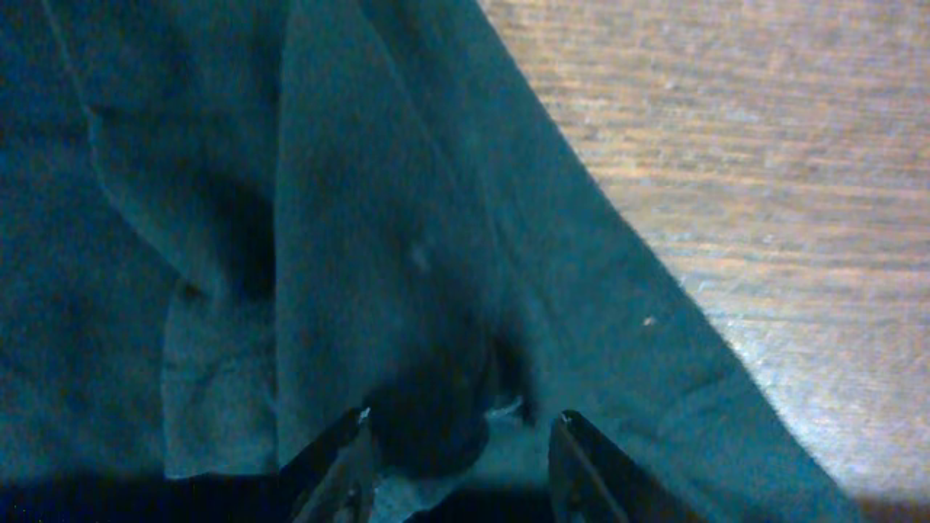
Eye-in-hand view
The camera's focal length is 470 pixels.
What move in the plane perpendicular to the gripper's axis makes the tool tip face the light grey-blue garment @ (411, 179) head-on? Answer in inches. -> 0.4 to the left / 1.7 up
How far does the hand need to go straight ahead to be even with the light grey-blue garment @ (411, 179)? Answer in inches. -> 1.2
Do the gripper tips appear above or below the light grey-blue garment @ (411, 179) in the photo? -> below
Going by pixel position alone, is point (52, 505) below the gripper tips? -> yes
